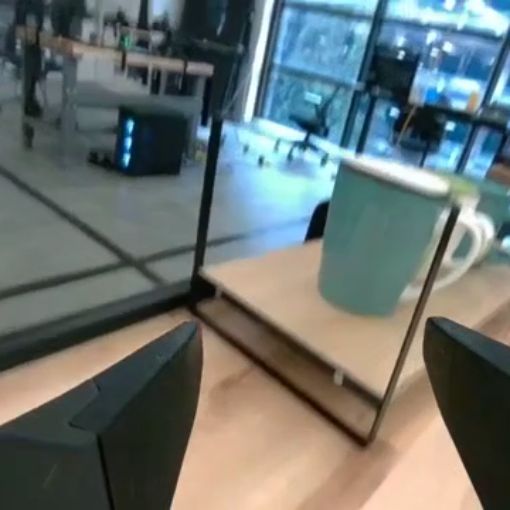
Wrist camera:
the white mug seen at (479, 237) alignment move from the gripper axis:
right by 15.6cm, down by 5.2cm
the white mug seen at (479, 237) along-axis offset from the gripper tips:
25.3cm
